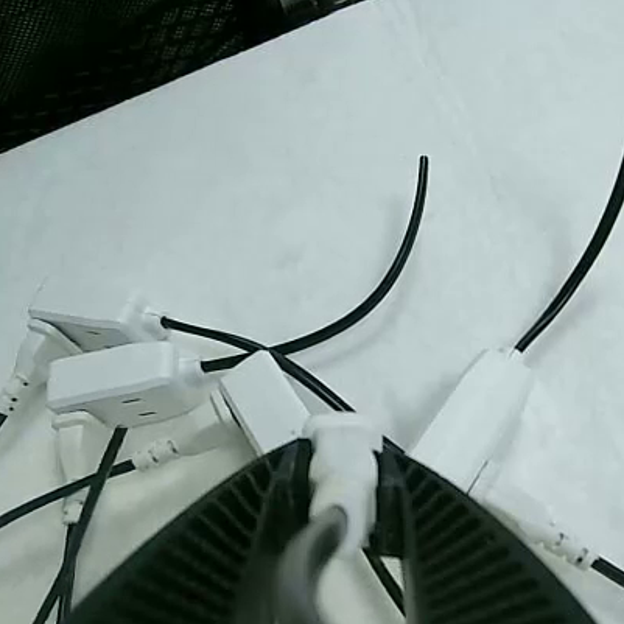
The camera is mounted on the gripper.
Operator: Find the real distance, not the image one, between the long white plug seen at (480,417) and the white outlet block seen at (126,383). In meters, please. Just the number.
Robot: 0.120
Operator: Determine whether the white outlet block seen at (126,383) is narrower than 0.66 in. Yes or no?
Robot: no
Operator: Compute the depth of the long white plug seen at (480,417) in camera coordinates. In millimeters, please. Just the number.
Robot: 212
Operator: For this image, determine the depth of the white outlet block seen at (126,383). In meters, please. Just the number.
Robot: 0.244
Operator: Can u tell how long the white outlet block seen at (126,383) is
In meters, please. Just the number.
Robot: 0.053
